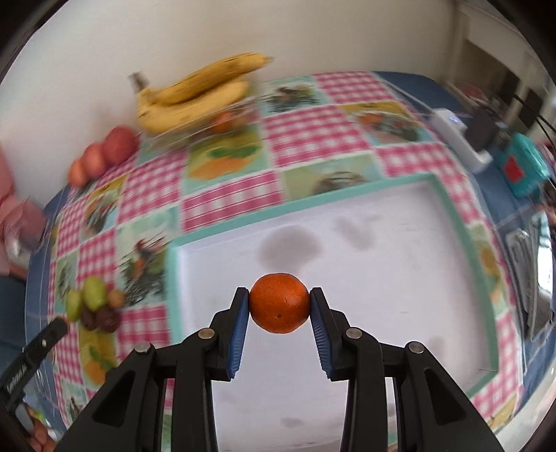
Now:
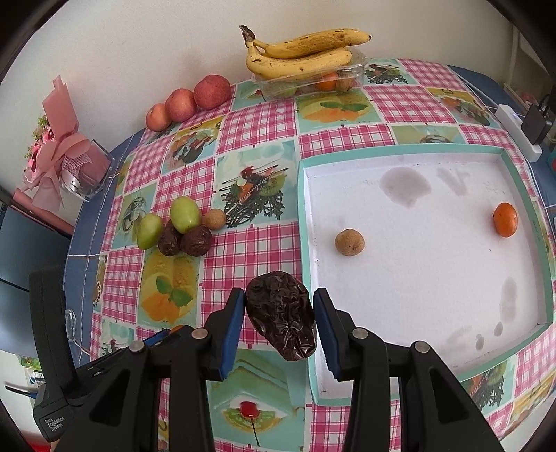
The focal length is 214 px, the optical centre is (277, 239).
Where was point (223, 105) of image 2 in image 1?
[130, 159]
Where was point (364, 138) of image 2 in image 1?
[247, 194]
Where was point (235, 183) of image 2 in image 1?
[130, 258]
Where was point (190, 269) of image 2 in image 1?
[109, 343]
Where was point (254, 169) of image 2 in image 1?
[144, 243]
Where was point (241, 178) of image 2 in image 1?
[135, 253]
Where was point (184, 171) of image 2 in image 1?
[95, 241]
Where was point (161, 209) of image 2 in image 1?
[82, 280]
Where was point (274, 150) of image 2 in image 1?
[159, 220]
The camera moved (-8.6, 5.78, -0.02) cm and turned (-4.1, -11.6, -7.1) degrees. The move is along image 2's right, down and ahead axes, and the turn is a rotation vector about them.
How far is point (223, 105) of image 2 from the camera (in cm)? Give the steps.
In image 1: (130, 159)
Lens distortion: too large to triangulate
Depth ≈ 36.0 cm
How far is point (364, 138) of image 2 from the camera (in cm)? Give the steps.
In image 1: (247, 194)
Lens distortion: too large to triangulate
Depth ≈ 22.4 cm
